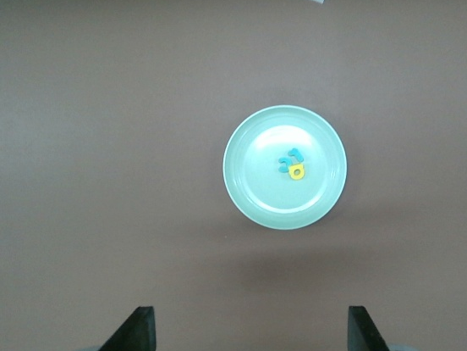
Edge to edge, the blue plate spans 19.7 cm.
The z-distance from the camera to the blue plate is 54.0 cm.
